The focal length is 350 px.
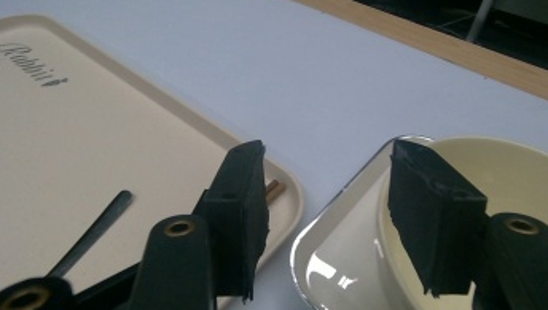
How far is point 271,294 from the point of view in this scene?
0.190m

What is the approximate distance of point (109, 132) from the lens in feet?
0.885

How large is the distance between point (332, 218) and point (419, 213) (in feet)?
0.439

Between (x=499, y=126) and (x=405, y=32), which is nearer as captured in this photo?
(x=499, y=126)

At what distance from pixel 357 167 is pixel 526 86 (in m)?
0.246

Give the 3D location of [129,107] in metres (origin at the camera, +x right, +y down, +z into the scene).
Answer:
(-0.117, -0.039, 0.289)

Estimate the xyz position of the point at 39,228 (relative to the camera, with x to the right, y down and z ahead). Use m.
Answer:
(-0.139, 0.043, 0.215)

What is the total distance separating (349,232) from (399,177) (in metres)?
0.133

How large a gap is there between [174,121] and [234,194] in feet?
0.713

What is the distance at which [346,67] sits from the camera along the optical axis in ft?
1.100

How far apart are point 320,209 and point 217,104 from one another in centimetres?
13.2

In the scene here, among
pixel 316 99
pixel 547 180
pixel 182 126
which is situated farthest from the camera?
pixel 316 99

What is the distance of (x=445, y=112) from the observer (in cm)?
29.3

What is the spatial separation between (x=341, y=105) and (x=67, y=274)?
0.741ft

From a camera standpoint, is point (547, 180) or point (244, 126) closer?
point (547, 180)

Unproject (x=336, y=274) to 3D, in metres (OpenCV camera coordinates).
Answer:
(0.036, 0.067, 0.195)

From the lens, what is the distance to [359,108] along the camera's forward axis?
29.4 cm

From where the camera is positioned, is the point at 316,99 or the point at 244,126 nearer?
the point at 244,126

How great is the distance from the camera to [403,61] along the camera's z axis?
345 millimetres

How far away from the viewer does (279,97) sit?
11.95 inches

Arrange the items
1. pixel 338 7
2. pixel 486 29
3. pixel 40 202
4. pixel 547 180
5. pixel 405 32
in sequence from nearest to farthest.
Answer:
pixel 547 180
pixel 40 202
pixel 405 32
pixel 338 7
pixel 486 29

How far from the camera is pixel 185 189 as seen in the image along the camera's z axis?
233 mm

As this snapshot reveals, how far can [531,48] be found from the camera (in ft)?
5.119
